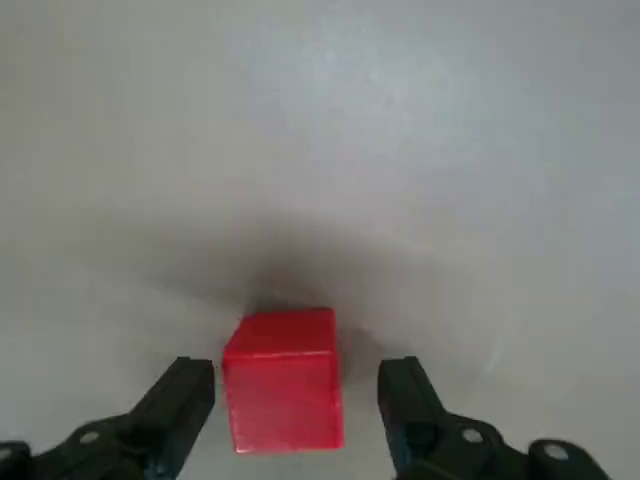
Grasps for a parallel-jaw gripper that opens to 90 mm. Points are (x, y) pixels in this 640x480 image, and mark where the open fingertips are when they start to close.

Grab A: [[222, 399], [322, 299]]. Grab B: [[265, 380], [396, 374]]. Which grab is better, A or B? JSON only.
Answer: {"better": "A", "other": "finger_hits_object"}

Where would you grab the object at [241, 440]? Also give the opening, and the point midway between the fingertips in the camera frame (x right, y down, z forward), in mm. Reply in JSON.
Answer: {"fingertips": [[218, 373], [363, 364]], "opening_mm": 70, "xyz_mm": [-16, 60, 186]}

